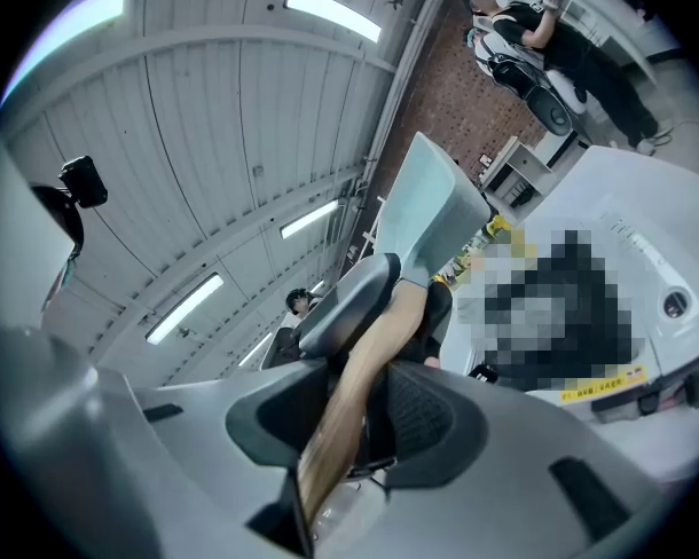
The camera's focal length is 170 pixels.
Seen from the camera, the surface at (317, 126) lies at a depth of 1934 millimeters.
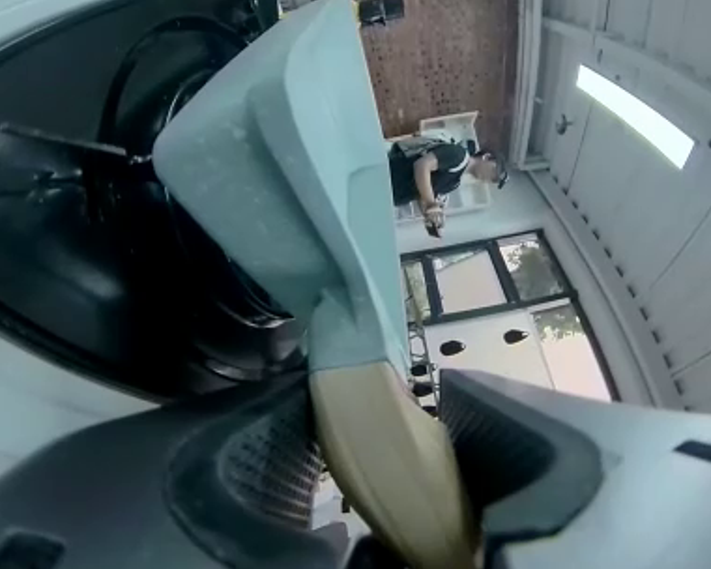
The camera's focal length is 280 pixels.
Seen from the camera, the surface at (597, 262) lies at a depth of 2339 millimeters.
